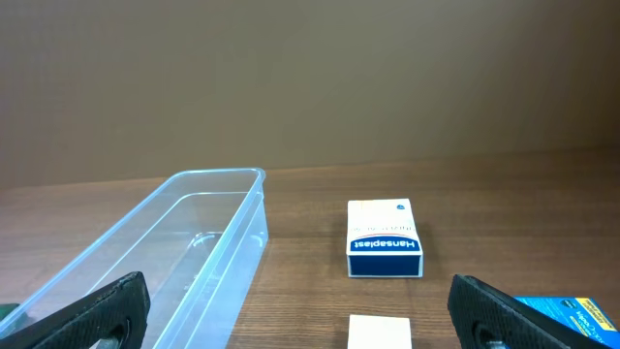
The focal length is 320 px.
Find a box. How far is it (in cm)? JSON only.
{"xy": [384, 246], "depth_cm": 33.7}
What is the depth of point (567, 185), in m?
0.47
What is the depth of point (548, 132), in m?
0.56
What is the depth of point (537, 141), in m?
0.57
